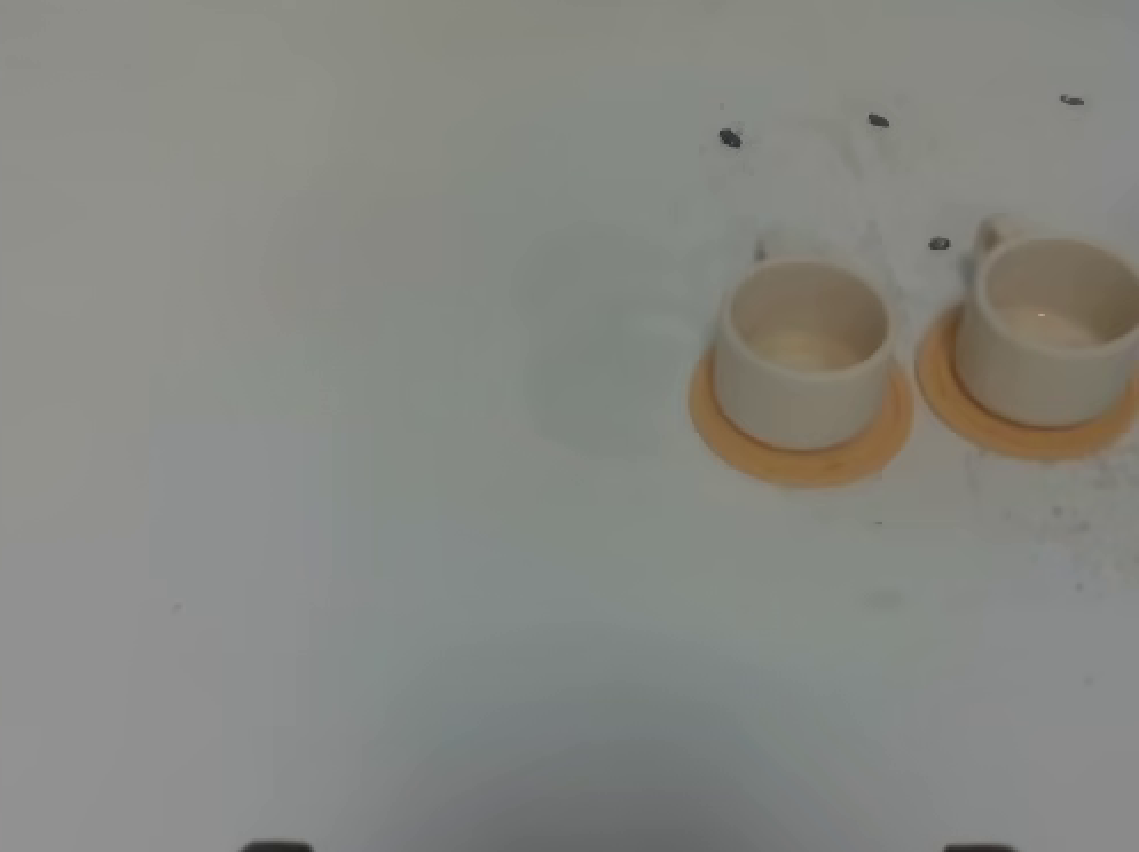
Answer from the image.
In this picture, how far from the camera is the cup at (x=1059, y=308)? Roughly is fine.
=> It's about 46 centimeters away.
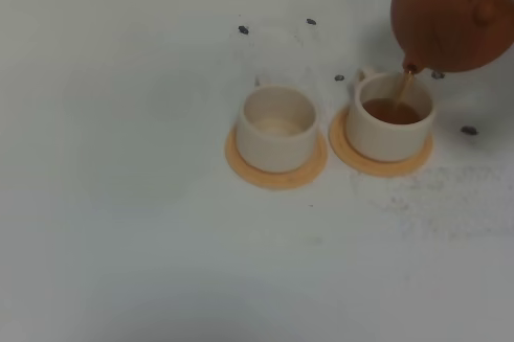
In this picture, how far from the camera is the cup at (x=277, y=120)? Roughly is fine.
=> It's about 46 centimeters away.
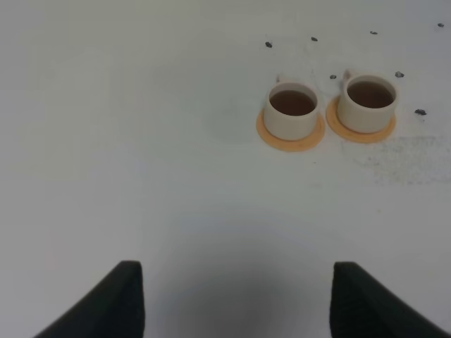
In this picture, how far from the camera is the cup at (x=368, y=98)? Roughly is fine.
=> It's about 45 centimeters away.
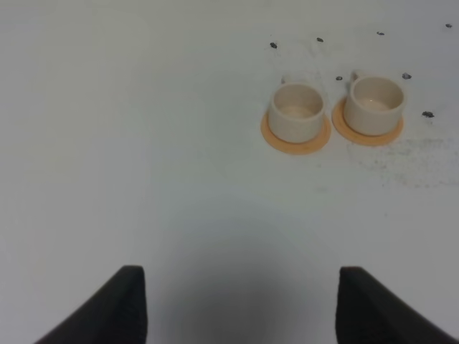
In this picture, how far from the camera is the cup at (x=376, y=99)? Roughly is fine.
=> It's about 46 centimeters away.
